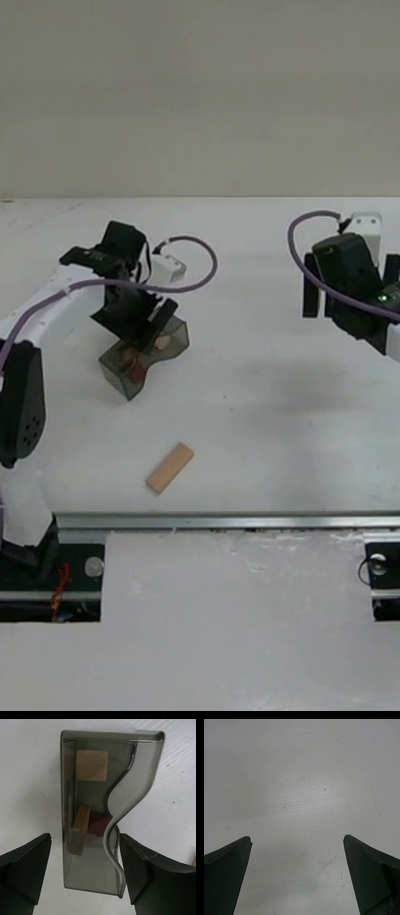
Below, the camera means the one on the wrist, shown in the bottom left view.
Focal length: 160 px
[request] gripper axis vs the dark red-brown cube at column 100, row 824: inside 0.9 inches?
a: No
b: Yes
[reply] a
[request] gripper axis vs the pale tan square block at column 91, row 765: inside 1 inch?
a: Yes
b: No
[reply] b
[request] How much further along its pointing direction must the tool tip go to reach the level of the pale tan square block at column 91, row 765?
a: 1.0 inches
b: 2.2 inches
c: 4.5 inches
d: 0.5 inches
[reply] b
